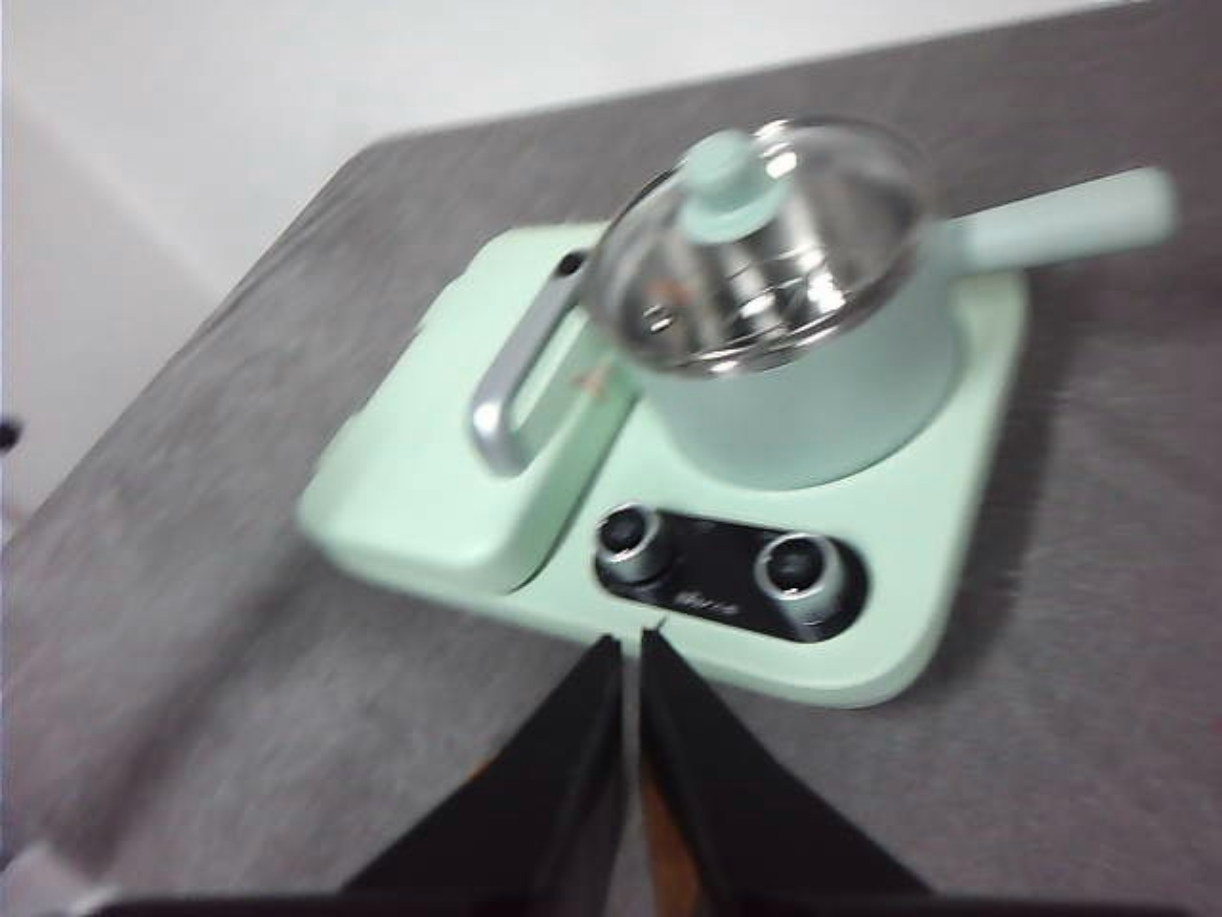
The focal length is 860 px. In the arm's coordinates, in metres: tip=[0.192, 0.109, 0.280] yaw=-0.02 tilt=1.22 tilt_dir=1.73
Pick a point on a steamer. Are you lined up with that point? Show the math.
Steamer: at (821, 392)
Going straight down, the gripper lands: below the picture
Offset right in the picture: about 0.019 m
Offset up in the picture: about 0.199 m
Picture right, in the arm's axes = (cos(yaw), sin(yaw)) = (cos(-0.02), sin(-0.02)) = (1.000, -0.020)
Picture up, in the arm's axes = (-sin(yaw), cos(yaw)) = (0.020, 1.000)
Move = offset right * picture right + offset up * picture up = 0.019 * (1.000, -0.020) + 0.199 * (0.020, 1.000) = (0.023, 0.199) m
Goal = tip + move = (0.192, 0.109) + (0.023, 0.199) = (0.215, 0.308) m
Length of the move = sqrt(0.023^2 + 0.199^2) = 0.200 m
Lined up (within 0.02 m)? 0.200 >= 0.02, so no
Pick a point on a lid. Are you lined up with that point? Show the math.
Lid: at (764, 239)
Going straight down, the gripper lands: below the picture
Offset right in the picture: about 0.014 m
Offset up in the picture: about 0.278 m
Picture right, in the arm's axes = (cos(yaw), sin(yaw)) = (cos(-0.02), sin(-0.02)) = (1.000, -0.020)
Picture up, in the arm's axes = (-sin(yaw), cos(yaw)) = (0.020, 1.000)
Move = offset right * picture right + offset up * picture up = 0.014 * (1.000, -0.020) + 0.278 * (0.020, 1.000) = (0.020, 0.278) m
Goal = tip + move = (0.192, 0.109) + (0.020, 0.278) = (0.212, 0.387) m
Length of the move = sqrt(0.020^2 + 0.278^2) = 0.279 m
Lined up (within 0.02 m)? 0.279 >= 0.02, so no
